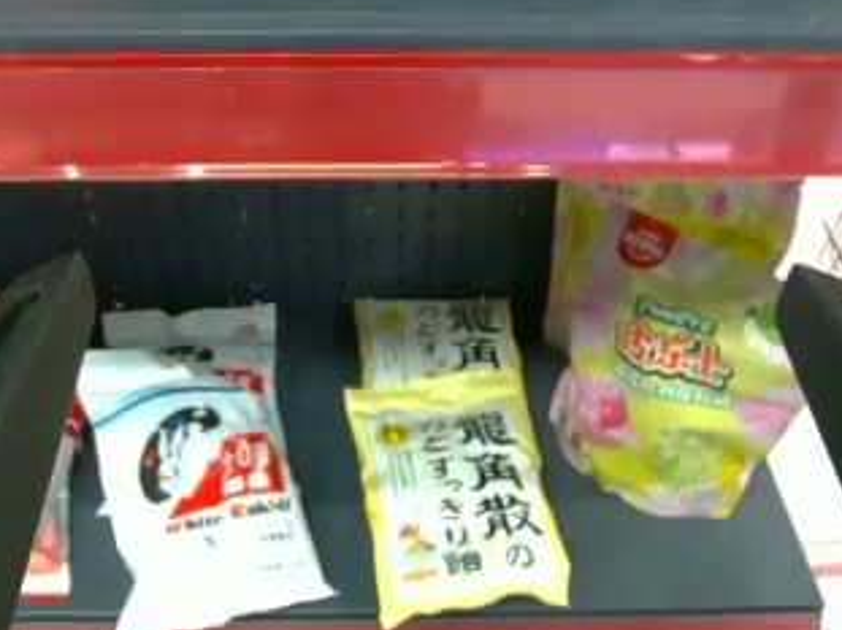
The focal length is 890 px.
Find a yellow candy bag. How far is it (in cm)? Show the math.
Pixel: (464, 525)
Opposite edges: (365, 511), (539, 485)
Apparent size = √((539 − 365)² + (511 − 485)²) = 176 px
Actual size ≈ 11.6 cm
Distance = focal length × actual size / apparent size = 890 × 11.6 / 176 = 58.7 cm
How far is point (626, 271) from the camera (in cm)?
55.3
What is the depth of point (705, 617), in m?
0.556
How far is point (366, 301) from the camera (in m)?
0.712
